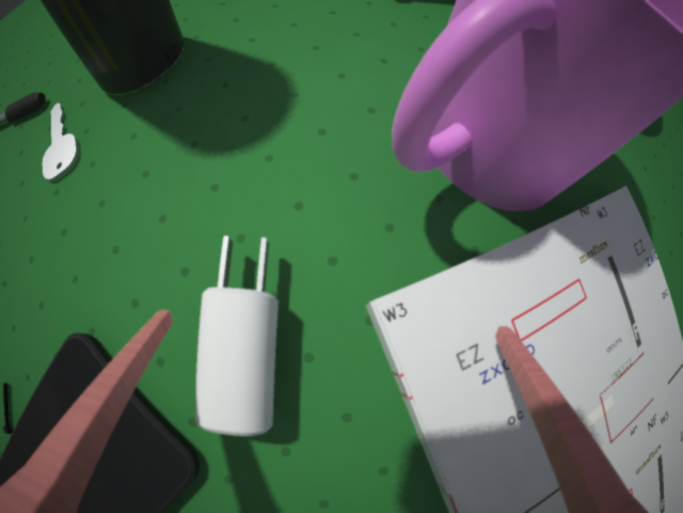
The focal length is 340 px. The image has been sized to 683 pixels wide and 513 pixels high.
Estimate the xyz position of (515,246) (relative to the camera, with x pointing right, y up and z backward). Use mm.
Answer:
(64, 4, -112)

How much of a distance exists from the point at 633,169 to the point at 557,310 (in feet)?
0.408

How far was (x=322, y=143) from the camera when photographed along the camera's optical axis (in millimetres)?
132

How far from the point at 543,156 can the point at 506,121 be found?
0.017m

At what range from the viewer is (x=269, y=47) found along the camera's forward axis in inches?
5.77

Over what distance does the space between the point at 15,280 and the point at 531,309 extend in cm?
22.6

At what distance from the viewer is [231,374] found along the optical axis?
86 mm

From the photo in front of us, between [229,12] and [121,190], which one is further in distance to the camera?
[229,12]

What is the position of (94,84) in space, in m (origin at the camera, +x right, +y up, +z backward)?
(-0.141, 0.098, -0.138)

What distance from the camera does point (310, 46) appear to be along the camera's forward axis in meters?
0.148

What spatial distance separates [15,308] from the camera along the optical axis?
0.106 metres

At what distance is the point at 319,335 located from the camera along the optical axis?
0.113m

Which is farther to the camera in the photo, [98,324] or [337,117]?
[337,117]

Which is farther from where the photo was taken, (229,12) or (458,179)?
(229,12)

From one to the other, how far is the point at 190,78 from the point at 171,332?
0.120 metres

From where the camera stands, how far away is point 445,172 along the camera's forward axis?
0.130 m

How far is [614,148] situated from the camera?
7.8cm

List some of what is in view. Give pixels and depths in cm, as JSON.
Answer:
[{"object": "bolt", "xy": [5, 408], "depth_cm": 9.0}, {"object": "phone", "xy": [132, 452], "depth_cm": 9.0}, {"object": "book", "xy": [578, 333], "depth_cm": 10.5}, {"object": "mug", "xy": [538, 93], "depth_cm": 7.1}, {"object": "key", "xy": [60, 149], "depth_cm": 12.3}, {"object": "plug", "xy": [237, 354], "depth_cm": 8.8}]
